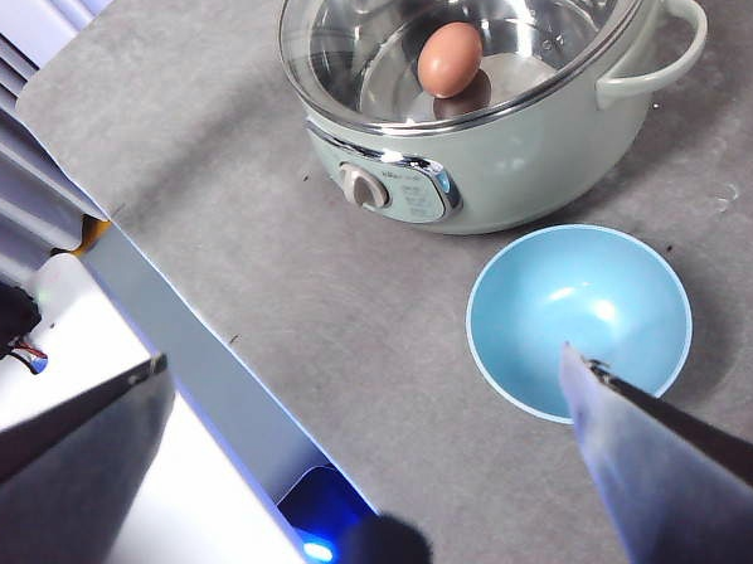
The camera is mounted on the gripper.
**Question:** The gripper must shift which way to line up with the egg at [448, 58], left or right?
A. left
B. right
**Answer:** B

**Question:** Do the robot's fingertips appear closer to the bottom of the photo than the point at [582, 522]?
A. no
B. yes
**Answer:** A

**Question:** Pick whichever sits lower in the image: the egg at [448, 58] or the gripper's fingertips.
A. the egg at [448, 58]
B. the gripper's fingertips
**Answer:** B

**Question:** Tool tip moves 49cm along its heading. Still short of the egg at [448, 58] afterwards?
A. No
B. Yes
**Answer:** A

